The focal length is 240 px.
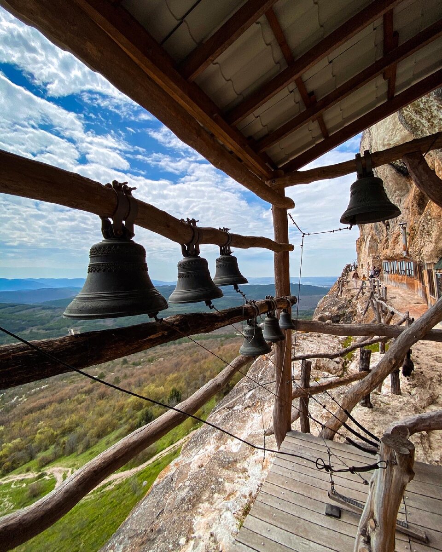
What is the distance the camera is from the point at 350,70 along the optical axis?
2359mm

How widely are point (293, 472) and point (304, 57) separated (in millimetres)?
4410

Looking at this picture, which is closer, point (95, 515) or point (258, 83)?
point (258, 83)

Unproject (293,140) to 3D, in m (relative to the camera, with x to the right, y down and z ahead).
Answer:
(0.95, -1.80, 3.14)

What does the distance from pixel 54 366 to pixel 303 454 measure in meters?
3.55

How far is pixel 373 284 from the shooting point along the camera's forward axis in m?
10.6

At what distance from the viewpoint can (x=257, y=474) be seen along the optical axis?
4641mm

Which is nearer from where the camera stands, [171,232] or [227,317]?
[171,232]

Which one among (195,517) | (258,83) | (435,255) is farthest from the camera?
(435,255)

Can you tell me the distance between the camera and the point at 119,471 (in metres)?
14.8

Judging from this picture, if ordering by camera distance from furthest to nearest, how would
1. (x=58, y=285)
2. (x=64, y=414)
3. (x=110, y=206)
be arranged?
(x=58, y=285) > (x=64, y=414) > (x=110, y=206)

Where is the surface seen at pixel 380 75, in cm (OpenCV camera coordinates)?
(167, -209, 248)

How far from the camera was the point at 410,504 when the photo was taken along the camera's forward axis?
244 centimetres

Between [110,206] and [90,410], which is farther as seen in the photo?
[90,410]

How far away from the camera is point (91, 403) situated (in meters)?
25.7

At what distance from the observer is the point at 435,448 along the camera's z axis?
461 cm

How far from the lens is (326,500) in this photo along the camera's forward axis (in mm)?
2605

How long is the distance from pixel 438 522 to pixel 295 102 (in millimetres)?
4414

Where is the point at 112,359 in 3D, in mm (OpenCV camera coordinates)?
(-657, 509, 1437)

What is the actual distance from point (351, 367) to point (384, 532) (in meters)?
7.79

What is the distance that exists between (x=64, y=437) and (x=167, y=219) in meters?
27.3

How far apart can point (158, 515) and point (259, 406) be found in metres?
3.63

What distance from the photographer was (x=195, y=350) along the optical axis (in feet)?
123
